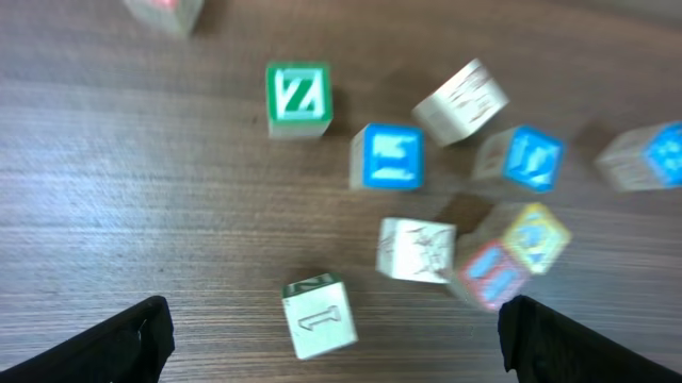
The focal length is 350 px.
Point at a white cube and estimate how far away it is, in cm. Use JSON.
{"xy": [416, 253], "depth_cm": 17.6}
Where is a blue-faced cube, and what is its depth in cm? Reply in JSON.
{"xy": [387, 145], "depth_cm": 17.5}
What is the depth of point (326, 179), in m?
0.201
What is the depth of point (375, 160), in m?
0.173
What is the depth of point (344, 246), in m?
0.200
